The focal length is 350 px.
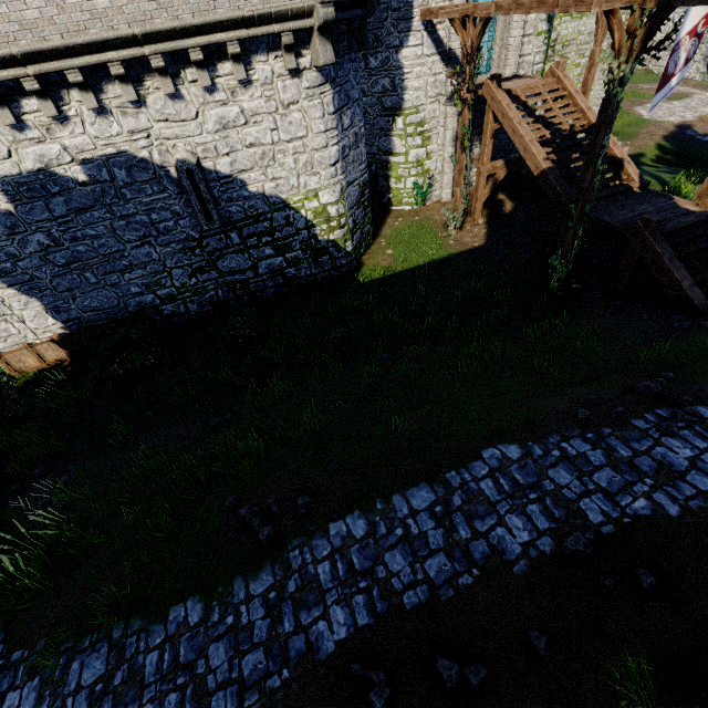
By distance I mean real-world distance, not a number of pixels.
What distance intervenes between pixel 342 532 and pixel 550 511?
3.10 meters

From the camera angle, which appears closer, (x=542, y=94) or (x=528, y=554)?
(x=528, y=554)

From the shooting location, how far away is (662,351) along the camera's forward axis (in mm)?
8242

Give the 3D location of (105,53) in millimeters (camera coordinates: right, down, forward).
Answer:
(-6122, -7404, 8727)

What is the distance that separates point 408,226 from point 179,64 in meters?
11.4

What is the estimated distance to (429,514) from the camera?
545 centimetres

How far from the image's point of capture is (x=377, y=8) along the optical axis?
14.2m

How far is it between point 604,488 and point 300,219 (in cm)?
1226

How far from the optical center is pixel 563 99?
1423cm

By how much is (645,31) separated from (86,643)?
51.4ft

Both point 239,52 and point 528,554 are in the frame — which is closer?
point 528,554

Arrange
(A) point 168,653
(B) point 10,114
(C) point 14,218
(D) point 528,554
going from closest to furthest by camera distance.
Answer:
1. (D) point 528,554
2. (A) point 168,653
3. (B) point 10,114
4. (C) point 14,218

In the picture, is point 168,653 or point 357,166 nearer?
point 168,653

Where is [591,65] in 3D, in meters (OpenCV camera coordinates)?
(9.49, -11.52, 14.16)

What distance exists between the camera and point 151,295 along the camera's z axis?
43.5ft

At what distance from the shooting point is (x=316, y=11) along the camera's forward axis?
9.44 metres

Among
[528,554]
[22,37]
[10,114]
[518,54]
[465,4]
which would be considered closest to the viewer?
[528,554]

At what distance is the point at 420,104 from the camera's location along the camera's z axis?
16.1m

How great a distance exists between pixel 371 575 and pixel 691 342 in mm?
8758

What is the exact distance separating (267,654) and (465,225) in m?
17.5

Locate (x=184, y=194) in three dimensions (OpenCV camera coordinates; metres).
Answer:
(-5.54, -5.21, 11.54)

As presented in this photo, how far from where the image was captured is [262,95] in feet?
34.9

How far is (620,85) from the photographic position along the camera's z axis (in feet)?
27.5
